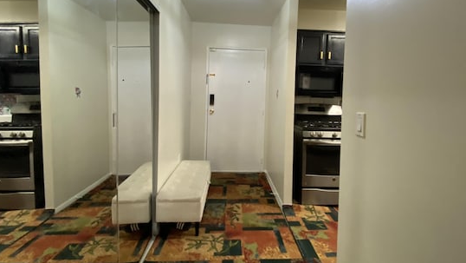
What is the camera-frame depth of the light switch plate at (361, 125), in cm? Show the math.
Edge pixels: (361, 112), (360, 137)
Real size across the line of sight ~ 12.3 cm
Apparent size = sqrt((361 - 360)**2 + (137 - 112)**2) = 25 px
Focal length ~ 200 px
Depth = focal length * real size / apparent size = 200 * 12.3 / 25 = 98.4 cm
